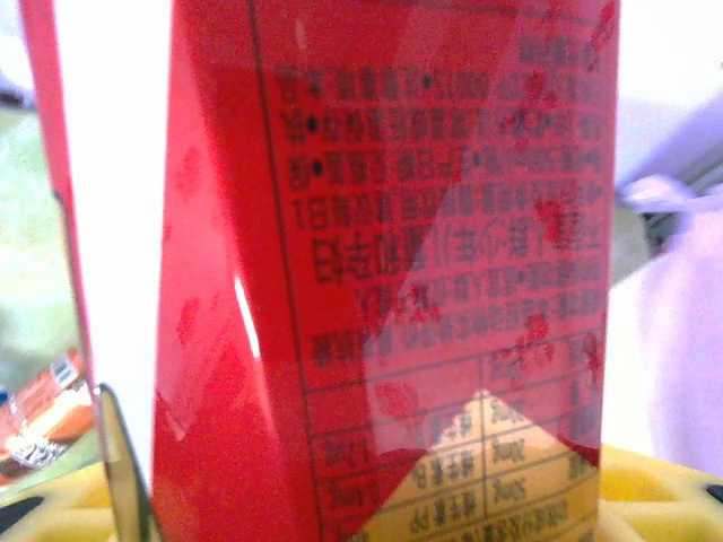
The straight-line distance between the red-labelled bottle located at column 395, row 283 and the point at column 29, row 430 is 37.2 cm.
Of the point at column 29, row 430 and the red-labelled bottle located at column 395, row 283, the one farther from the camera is the point at column 29, row 430.
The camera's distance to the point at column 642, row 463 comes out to 6.9 cm.
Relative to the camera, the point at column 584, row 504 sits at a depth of 5.7 cm.
